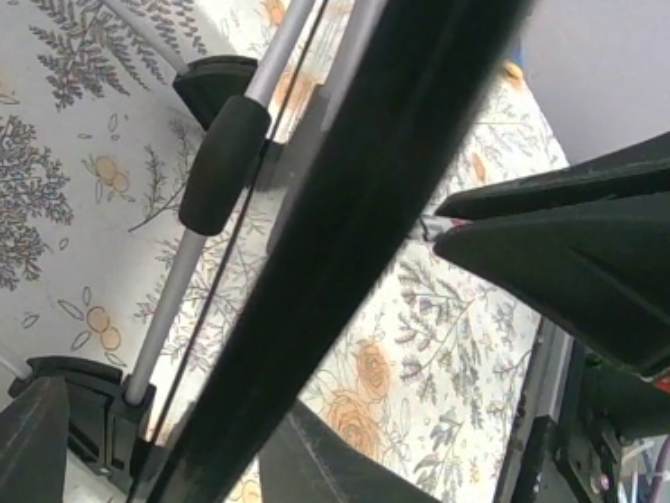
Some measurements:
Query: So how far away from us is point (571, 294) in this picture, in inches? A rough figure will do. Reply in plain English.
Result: Measured from the camera, point (571, 294) is 11 in away.
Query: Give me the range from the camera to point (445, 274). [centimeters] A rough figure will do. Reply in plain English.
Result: The range from the camera to point (445, 274) is 49 cm.
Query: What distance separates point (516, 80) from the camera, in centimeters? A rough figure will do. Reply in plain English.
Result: The distance between the lens and point (516, 80) is 73 cm.
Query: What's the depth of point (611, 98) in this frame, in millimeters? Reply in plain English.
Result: Point (611, 98) has a depth from the camera of 813 mm.
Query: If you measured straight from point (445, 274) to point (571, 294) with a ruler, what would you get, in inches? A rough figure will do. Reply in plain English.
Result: The 3D distance between point (445, 274) and point (571, 294) comes to 9 in.
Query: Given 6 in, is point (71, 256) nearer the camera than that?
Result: nope
